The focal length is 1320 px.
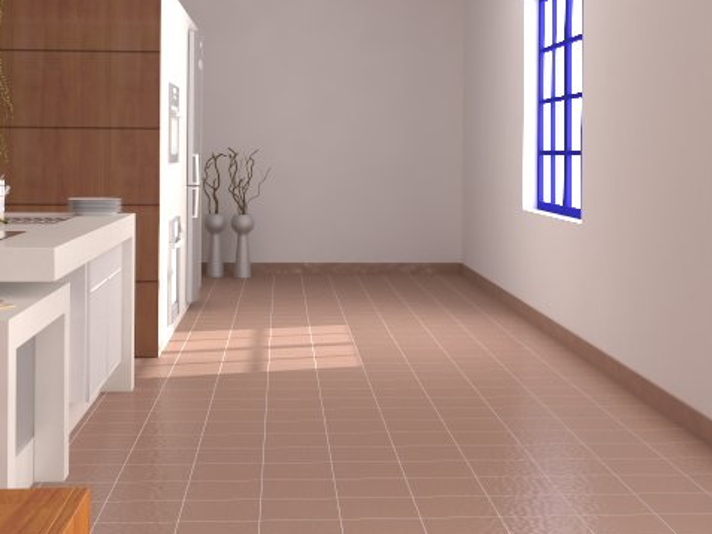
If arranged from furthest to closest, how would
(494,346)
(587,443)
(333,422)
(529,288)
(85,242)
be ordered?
(529,288), (494,346), (333,422), (587,443), (85,242)

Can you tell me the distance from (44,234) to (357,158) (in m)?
7.31

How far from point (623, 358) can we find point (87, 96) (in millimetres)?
3032

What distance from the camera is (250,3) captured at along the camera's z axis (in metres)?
11.5

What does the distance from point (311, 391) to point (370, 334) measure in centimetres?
188

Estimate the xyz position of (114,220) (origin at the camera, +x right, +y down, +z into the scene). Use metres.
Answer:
(-1.00, -0.20, 5.49)

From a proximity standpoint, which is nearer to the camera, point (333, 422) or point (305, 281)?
point (333, 422)

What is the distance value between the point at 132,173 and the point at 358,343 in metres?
1.62

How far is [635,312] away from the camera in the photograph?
6.03m

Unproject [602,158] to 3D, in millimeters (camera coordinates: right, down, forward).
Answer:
(1240, -544, 6609)

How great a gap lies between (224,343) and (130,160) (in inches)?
48.6

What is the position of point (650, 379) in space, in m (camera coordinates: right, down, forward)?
(1.28, 0.49, 5.80)

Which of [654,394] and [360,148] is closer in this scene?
[654,394]

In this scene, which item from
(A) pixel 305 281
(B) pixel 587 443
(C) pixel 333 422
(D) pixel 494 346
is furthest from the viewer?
(A) pixel 305 281

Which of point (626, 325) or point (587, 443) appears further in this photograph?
point (626, 325)

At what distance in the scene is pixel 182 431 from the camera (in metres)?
5.20

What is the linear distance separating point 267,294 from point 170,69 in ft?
9.47

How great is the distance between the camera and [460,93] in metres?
11.7

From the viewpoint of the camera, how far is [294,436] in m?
5.13

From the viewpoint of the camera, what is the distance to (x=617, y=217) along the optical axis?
633 cm

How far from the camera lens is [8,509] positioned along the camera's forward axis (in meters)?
1.33

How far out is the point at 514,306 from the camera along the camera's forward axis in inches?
358

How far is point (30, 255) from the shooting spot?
3.95 metres
